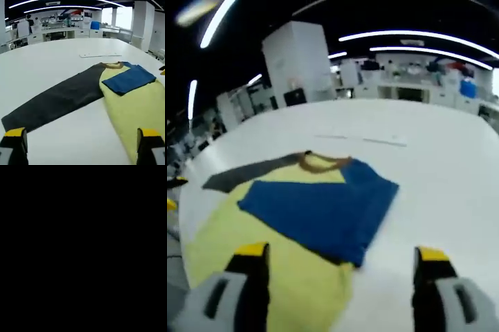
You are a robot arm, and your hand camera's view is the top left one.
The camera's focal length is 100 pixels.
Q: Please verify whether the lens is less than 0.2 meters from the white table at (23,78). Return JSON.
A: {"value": false}
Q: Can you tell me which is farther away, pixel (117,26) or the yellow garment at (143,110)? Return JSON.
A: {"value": "pixel (117,26)"}
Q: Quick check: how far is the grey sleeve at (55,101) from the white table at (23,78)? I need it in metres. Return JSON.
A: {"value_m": 0.215}
